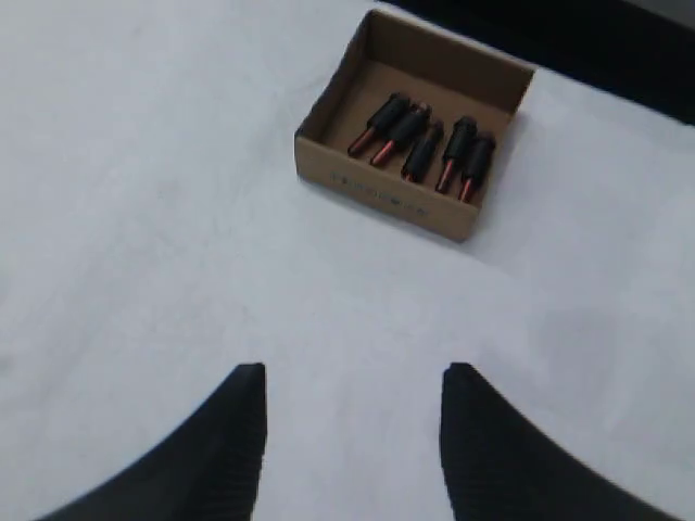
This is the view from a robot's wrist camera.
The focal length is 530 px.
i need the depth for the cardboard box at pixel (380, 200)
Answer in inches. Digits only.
16.3

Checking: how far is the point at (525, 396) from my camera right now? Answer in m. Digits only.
0.370

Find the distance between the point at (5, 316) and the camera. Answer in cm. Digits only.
37.7

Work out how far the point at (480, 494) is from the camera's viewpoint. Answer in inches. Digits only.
3.4

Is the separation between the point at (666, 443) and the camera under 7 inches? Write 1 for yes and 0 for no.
0

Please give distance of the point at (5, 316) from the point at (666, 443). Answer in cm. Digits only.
46.3

